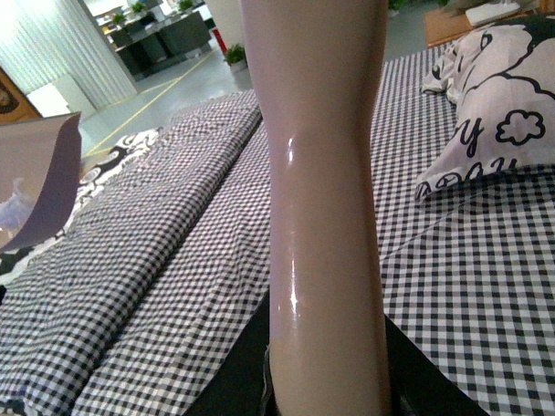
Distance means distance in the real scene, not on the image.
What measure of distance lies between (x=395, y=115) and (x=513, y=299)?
2.268 feet

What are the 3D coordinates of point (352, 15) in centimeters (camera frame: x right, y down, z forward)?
(1.7, -4.3, 8.2)

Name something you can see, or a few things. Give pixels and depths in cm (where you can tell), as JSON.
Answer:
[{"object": "wad", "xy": [14, 212]}, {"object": "dustpan", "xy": [36, 170]}, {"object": "brush", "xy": [324, 202], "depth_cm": 7.2}]

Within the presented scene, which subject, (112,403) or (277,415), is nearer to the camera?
(277,415)

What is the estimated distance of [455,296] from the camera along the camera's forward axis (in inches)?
21.70

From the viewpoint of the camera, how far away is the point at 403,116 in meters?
1.05

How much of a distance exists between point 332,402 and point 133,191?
1.32 m

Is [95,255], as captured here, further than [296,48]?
Yes

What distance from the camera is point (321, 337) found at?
0.214 ft

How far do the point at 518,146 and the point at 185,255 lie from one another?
780 millimetres

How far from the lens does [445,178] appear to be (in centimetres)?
67.7

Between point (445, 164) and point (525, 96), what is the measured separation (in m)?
0.17

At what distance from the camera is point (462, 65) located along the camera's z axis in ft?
2.80

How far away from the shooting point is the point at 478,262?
580mm

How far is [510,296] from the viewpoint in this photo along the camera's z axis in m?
0.52

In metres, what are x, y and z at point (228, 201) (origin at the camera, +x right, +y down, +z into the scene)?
(-0.148, -0.021, 1.107)

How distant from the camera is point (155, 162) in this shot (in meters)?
1.42

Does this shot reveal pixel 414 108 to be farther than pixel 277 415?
Yes
